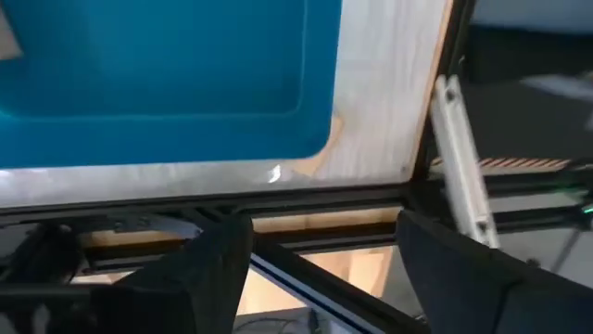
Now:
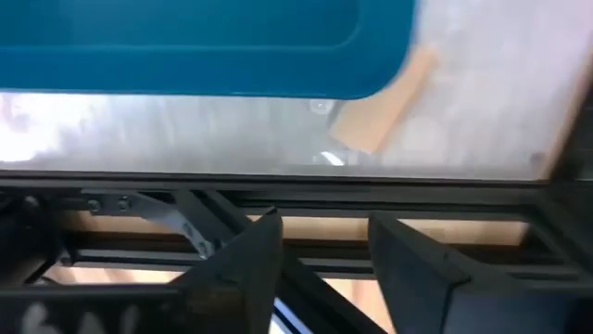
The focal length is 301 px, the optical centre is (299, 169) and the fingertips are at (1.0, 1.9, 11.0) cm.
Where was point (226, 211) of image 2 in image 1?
[221, 220]
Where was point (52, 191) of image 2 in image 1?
[83, 218]
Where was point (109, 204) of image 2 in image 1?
[131, 224]
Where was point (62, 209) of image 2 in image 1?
[88, 231]
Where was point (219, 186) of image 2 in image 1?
[213, 204]
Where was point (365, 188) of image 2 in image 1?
[308, 196]
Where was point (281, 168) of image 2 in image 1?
[252, 186]
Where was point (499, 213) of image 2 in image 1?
[387, 203]
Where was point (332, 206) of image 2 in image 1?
[289, 209]
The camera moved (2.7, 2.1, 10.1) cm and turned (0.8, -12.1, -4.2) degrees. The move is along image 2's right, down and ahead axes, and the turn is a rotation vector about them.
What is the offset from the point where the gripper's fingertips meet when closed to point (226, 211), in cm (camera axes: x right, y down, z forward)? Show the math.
Same point in image 1: (221, 220)
Lens distortion: small
Corrected for the turn = (221, 220) rotated by (-0.8, 12.1, 4.2) degrees = (283, 219)
Disparity in x = 283 - 226 = 57 px
Pixels from centre = 283 - 299 = -16 px
Depth = (focal length × move right - pixels from centre × move ahead) / disparity = (301 × 2.7 - (-16) × 10.1) / 57 = (812.7 - (-161.6)) / 57 = 974.3 / 57 = 17.1 cm
Right of the camera = (x - centre x) × depth / focal length = (226 - 299) × 17.1 / 301 = -4.1 cm
Down from the camera = (y - centre y) × depth / focal length = (211 - 169) × 17.1 / 301 = 2.4 cm
From the fingertips = (right, down, depth) - fingertips = (-4.1, 2.4, 17.1) - (1.0, 1.9, 11.0) = (-5.1, 0.5, 6.1) cm
Between the fingers? no
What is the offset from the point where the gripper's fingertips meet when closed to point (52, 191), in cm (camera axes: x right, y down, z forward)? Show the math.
Same point in image 1: (83, 218)
Lens distortion: small
Corrected for the turn = (83, 218) rotated by (-0.8, 12.1, 4.2) degrees = (165, 204)
Disparity in x = 165 - 52 = 113 px
Pixels from centre = 165 - 299 = -134 px
Depth = (focal length × move right - pixels from centre × move ahead) / disparity = (301 × 2.7 - (-134) × 10.1) / 113 = (812.7 - (-1353.4)) / 113 = 2166.1 / 113 = 19.2 cm
Right of the camera ≈ -16.0 cm
Down from the camera ≈ 1.4 cm
From the fingertips = (right, down, depth) - fingertips = (-16.0, 1.4, 19.2) - (1.0, 1.9, 11.0) = (-17.0, -0.5, 8.2) cm
Between the fingers? no
